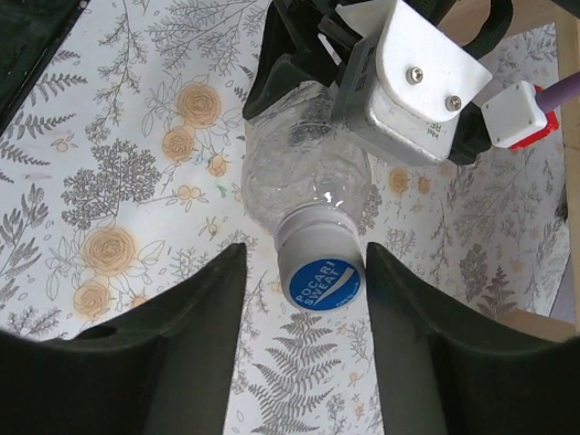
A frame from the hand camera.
To drag the bottle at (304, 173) across to the cap at (322, 271), does it go up or down in the image?
Down.
Advancing 1.9 cm: do the gripper fingertips pass the bottle? True or false?
False.
